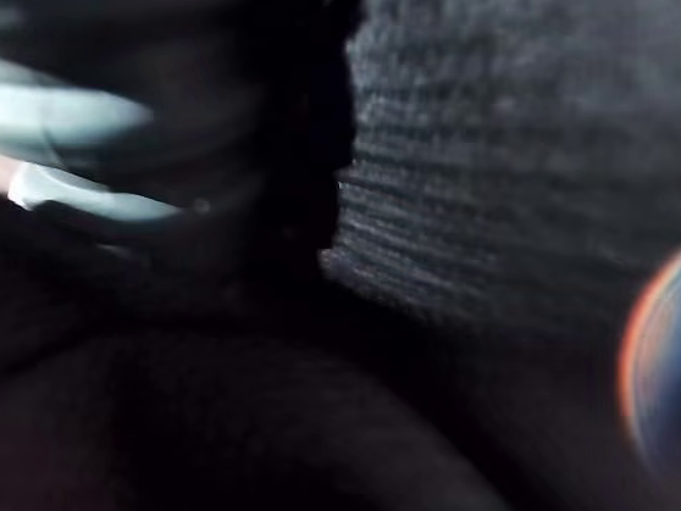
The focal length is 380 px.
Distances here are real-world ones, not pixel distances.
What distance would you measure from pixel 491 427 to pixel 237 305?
39 millimetres

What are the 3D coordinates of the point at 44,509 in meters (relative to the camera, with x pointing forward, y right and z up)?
(0.036, -0.028, -0.024)

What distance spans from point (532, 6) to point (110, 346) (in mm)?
68

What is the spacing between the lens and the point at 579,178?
50mm

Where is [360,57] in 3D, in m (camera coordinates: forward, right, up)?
(0.060, 0.003, 0.030)

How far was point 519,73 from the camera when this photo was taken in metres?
0.049

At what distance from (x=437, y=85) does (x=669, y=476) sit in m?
0.054

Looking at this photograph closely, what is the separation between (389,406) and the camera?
5.1 centimetres

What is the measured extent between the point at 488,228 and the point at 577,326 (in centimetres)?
1.7

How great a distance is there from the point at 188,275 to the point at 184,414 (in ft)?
0.082

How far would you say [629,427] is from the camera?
4.7 centimetres

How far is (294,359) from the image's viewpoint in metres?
0.054

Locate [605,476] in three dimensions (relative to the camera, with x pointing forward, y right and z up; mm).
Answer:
(44, 30, -25)

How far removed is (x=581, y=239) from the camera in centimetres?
5.1

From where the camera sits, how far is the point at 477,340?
0.053 meters

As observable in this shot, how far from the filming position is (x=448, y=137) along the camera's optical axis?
2.15 inches

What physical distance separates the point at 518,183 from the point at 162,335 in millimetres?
52

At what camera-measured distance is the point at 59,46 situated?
0.052 meters
